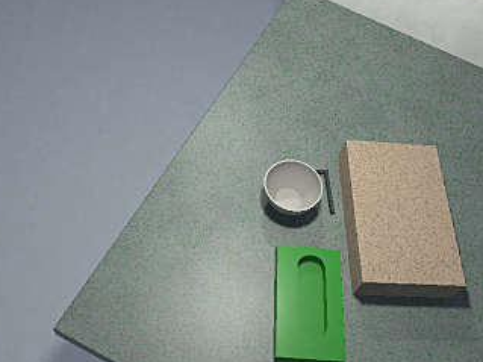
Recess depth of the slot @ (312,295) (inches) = 0.7
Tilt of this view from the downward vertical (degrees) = 32
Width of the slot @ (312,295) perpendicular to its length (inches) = 1.7
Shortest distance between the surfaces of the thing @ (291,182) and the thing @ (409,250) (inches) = 1.8
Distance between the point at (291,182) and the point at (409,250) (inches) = 8.6
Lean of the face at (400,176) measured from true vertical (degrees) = 90
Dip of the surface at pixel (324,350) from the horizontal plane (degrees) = 0
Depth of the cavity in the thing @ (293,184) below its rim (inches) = 1.9
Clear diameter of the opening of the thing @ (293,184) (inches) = 3.5
